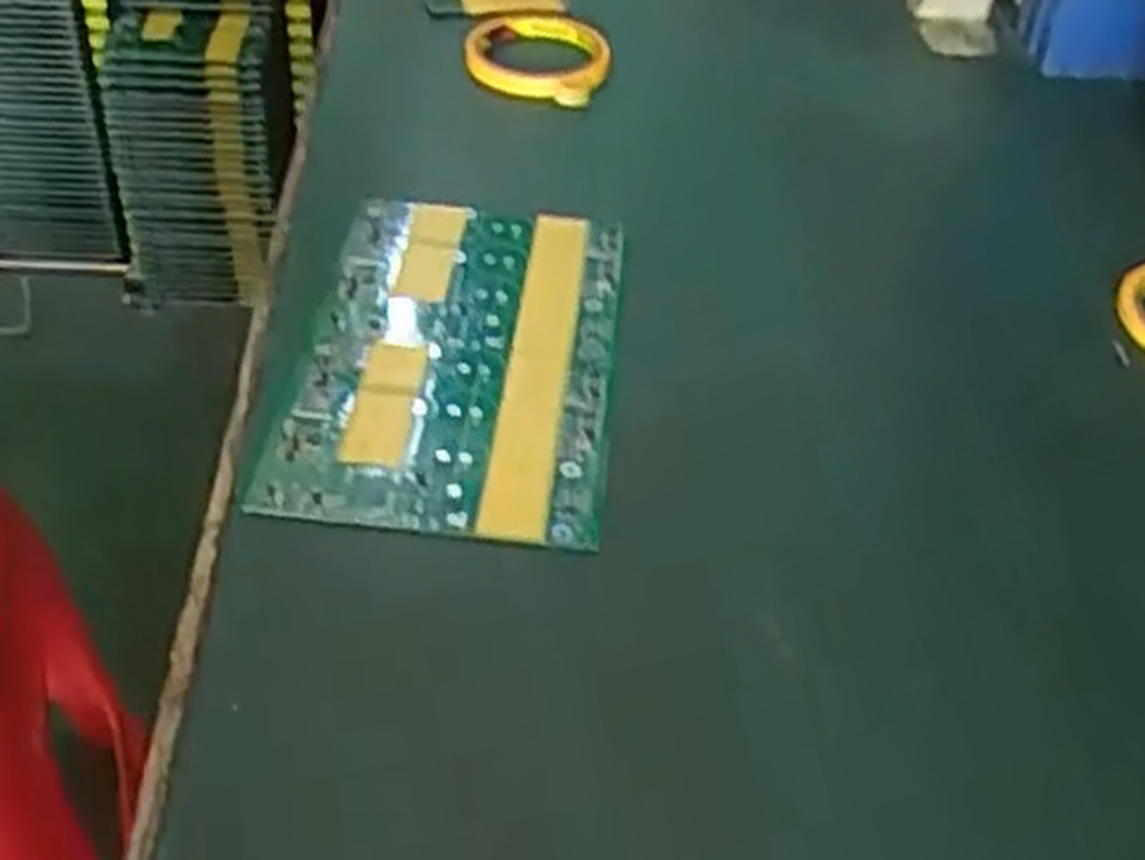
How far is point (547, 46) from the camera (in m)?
0.83
